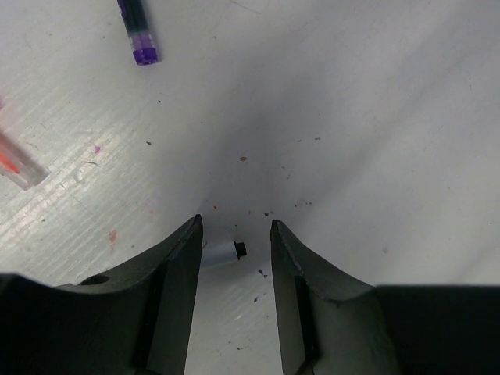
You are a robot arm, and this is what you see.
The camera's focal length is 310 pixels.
Along the gripper's pointing direction, the dark purple pen at (133, 11) lies ahead of the fingertips by 5.2 centimeters.
The off-center distance of the dark purple pen at (133, 11) from the gripper centerline is 4.2 centimeters left.
